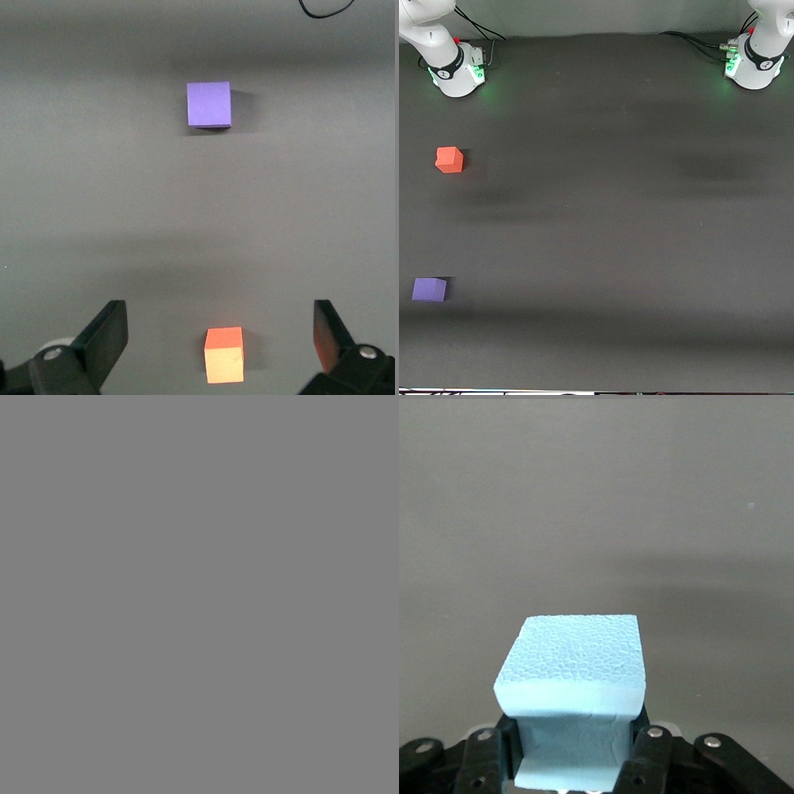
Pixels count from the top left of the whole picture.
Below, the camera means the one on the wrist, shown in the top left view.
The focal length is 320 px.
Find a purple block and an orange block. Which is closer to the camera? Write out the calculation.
Purple block: pixel (209, 105), depth ≈ 45.5 cm
Orange block: pixel (224, 355), depth ≈ 51.3 cm
Compare the depths: 45.5 < 51.3
Closer: purple block
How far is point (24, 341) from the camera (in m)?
0.58
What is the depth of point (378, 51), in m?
0.50
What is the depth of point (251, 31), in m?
0.50
